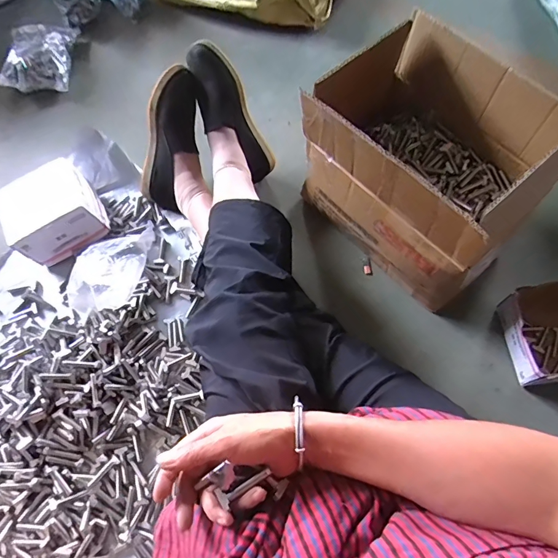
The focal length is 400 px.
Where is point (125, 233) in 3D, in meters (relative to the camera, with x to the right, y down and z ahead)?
(-0.301, -0.088, 0.811)

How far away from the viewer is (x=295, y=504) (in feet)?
1.085

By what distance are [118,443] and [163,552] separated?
274mm

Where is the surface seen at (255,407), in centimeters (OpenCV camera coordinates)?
(-2.3, 13.1, 40.3)

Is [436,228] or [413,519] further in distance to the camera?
[436,228]

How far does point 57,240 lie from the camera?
0.757 meters

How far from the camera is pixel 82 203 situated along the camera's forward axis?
750mm

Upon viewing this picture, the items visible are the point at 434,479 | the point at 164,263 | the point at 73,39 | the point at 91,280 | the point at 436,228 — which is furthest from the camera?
the point at 73,39

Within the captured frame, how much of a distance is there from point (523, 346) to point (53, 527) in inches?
30.16

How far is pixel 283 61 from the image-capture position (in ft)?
3.303

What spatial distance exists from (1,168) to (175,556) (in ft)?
2.993

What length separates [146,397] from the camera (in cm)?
65.6

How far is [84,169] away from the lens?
0.852 m

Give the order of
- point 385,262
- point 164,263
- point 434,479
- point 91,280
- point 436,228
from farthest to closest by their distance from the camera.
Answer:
point 164,263
point 385,262
point 91,280
point 436,228
point 434,479

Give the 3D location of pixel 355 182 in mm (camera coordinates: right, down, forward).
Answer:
(119, -149, 627)

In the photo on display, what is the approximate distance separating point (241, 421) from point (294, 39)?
98.1cm

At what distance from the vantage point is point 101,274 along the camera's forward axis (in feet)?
2.099

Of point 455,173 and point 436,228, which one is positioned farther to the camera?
point 455,173

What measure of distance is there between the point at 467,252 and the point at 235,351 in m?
0.326

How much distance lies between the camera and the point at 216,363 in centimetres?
42.6

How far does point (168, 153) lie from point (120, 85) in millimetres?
361

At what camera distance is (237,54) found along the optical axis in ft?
3.427

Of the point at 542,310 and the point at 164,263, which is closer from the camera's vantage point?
the point at 542,310
